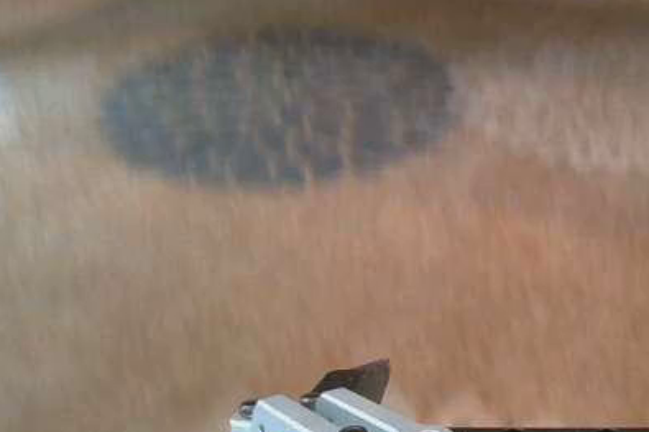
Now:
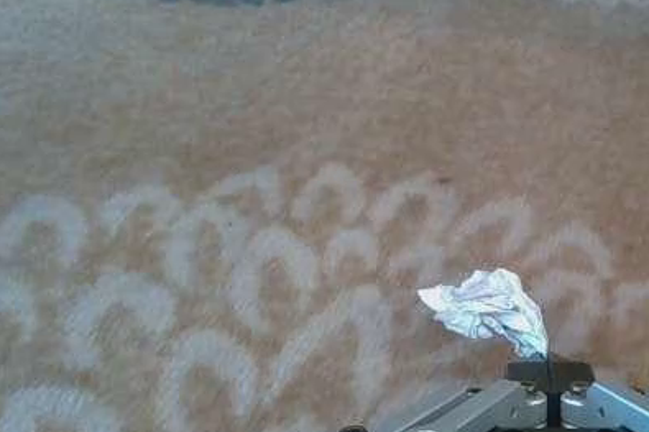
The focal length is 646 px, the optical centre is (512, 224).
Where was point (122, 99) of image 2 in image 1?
[191, 315]
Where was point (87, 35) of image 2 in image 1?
[151, 233]
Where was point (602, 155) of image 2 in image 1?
[624, 362]
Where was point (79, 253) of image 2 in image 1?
out of view
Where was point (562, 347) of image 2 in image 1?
out of view
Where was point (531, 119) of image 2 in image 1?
[558, 321]
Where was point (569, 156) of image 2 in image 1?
[595, 366]
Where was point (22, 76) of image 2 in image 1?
[99, 289]
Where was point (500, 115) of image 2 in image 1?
[530, 318]
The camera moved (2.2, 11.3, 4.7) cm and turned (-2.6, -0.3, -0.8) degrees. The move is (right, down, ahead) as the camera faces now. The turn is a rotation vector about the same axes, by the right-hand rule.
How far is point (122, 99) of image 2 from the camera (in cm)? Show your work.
Match in image 1: (191, 315)
Lens distortion: small
Without the rotation = (191, 315) rotated by (2.6, 0.3, 0.8) degrees = (196, 281)
Parallax in y = 281 - 99 = 182 px
Pixels from centre = 281 - 224 = 57 px
Depth = (focal length * move down - pixels from centre * move ahead) / parallax = (646 * 11.3 - 57 * 4.7) / 182 = (7299.8 - 267.9) / 182 = 7031.9 / 182 = 38.6 cm
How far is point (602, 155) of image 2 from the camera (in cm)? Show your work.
Match in image 1: (624, 362)
Lens distortion: small
Without the rotation = (624, 362) rotated by (2.6, 0.3, 0.8) degrees = (625, 333)
Parallax in y = 333 - 155 = 178 px
Pixels from centre = 333 - 224 = 109 px
Depth = (focal length * move down - pixels from centre * move ahead) / parallax = (646 * 11.3 - 109 * 4.7) / 178 = (7299.8 - 512.3) / 178 = 6787.5 / 178 = 38.1 cm
